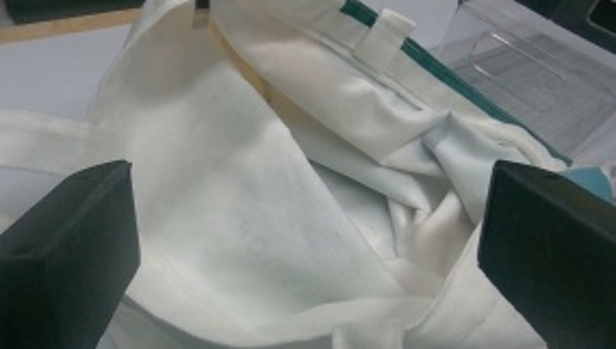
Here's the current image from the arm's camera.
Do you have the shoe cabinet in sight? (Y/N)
N.
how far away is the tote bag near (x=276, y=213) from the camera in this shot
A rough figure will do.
9 inches.
